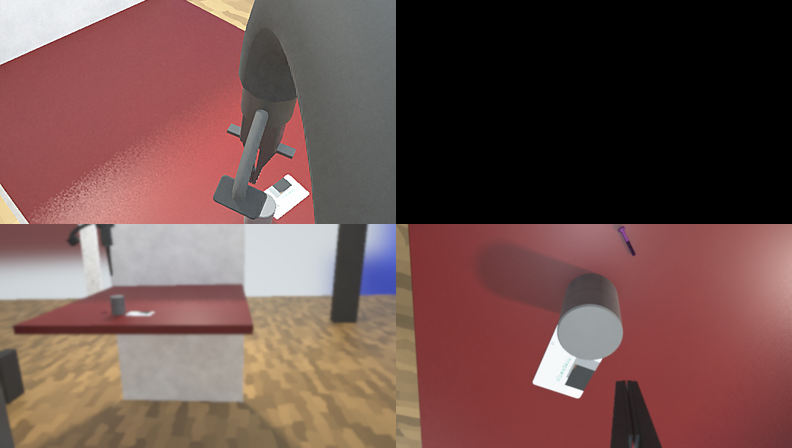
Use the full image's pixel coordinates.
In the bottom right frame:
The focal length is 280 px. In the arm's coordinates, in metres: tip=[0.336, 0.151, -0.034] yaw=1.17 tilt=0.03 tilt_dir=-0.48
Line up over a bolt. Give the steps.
Bolt: at (626, 240)
Going straight down, the gripper lands at: (617, 319)
Offset right in the picture ≈ 0.010 m
Offset up in the picture ≈ 0.039 m
Picture right, in the arm's axes = (cos(yaw), sin(yaw)) = (cos(1.17), sin(1.17)) = (0.390, 0.921)
Picture up, in the arm's axes = (-sin(yaw), cos(yaw)) = (-0.921, 0.390)
Move = offset right × picture right + offset up × picture up = 0.010 × (0.390, 0.921) + 0.039 × (-0.921, 0.390) = (-0.032, 0.024) m
New position = tip + move = (0.336, 0.151) + (-0.032, 0.024) = (0.304, 0.175) m
Length of the move = √((-0.032)² + 0.024²) = 0.040 m
Lined up already (within 0.02 m)? 0.040 ≥ 0.02, so no
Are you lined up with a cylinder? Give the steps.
Cylinder: at (590, 318)
Going straight down, the gripper lands at: (617, 319)
Offset right in the picture ≈ -0.018 m
Offset up in the picture ≈ 0.001 m
Picture right, in the arm's axes = (cos(yaw), sin(yaw)) = (cos(1.17), sin(1.17)) = (0.390, 0.921)
Picture up, in the arm's axes = (-sin(yaw), cos(yaw)) = (-0.921, 0.390)
Move = offset right × picture right + offset up × picture up = -0.018 × (0.390, 0.921) + 0.001 × (-0.921, 0.390) = (-0.008, -0.016) m
New position = tip + move = (0.336, 0.151) + (-0.008, -0.016) = (0.328, 0.135) m
Length of the move = √((-0.008)² + (-0.016)²) = 0.018 m
Lined up (within 0.02 m)? 0.018 < 0.02, so yes
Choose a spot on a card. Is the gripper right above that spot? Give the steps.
Card: at (564, 370)
Going straight down, the gripper lands at: (617, 319)
Offset right in the picture ≈ -0.047 m
Offset up in the picture ≈ -0.093 m
Picture right, in the arm's axes = (cos(yaw), sin(yaw)) = (cos(1.17), sin(1.17)) = (0.390, 0.921)
Picture up, in the arm's axes = (-sin(yaw), cos(yaw)) = (-0.921, 0.390)
Move = offset right × picture right + offset up × picture up = -0.047 × (0.390, 0.921) + (-0.093) × (-0.921, 0.390) = (0.067, -0.080) m
New position = tip + move = (0.336, 0.151) + (0.067, -0.080) = (0.403, 0.071) m
Length of the move = √(0.067² + (-0.080)²) = 0.104 m
Lined up (within 0.02 m)? 0.104 ≥ 0.02, so no
